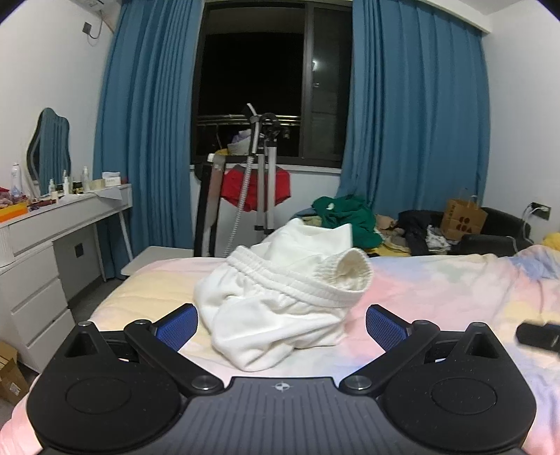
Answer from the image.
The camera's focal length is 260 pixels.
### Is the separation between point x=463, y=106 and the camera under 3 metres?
Yes

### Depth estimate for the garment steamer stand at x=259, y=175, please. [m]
Approximately 1.36 metres

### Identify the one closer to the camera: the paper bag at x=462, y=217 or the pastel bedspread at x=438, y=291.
The pastel bedspread

